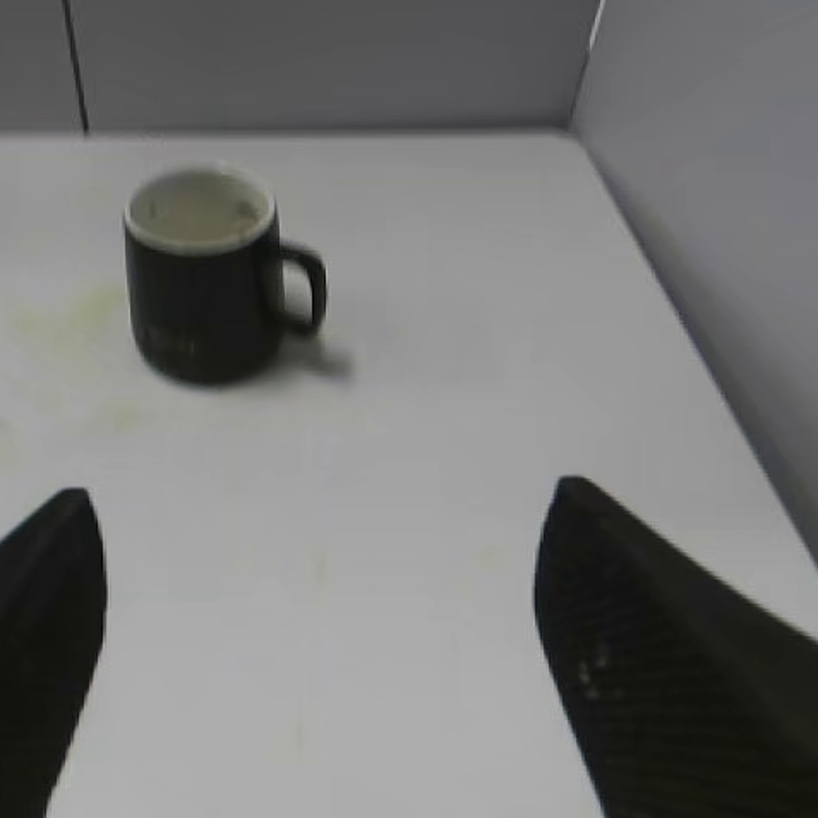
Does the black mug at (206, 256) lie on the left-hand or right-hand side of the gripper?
Left
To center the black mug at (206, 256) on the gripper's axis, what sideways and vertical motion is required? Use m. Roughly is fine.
Left by 0.05 m / down by 0.05 m
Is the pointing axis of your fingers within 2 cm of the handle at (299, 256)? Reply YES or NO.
NO
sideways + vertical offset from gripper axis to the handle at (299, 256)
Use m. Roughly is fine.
Left by 0.01 m / down by 0.05 m
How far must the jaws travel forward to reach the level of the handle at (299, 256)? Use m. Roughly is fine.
0.33 m
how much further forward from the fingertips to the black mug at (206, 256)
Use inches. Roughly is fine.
12 in
